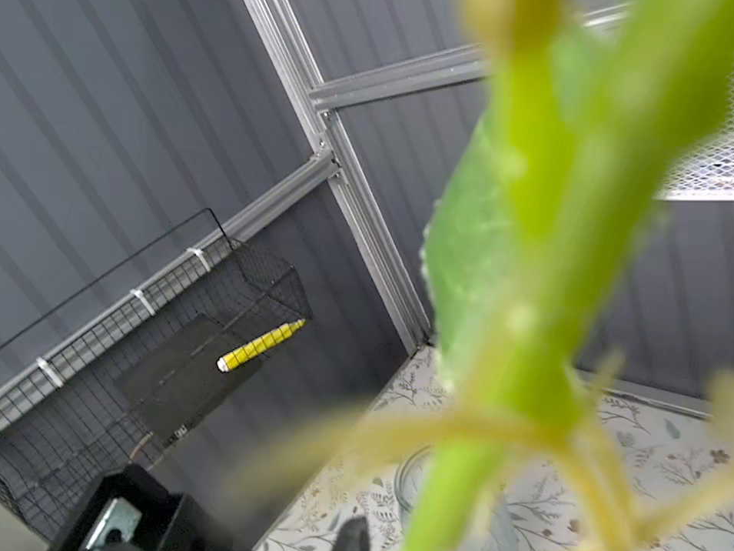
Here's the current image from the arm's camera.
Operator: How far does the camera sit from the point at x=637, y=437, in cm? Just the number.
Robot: 63.7
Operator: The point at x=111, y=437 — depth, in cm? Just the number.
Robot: 64.3
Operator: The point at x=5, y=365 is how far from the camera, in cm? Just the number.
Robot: 61.1
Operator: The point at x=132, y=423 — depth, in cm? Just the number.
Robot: 62.2
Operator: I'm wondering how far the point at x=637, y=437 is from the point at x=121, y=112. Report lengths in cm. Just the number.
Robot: 75.2
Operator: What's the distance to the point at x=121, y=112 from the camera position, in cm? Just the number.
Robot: 66.3
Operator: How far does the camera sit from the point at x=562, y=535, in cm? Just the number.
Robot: 59.4
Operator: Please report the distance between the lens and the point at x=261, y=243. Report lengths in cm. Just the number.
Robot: 80.1
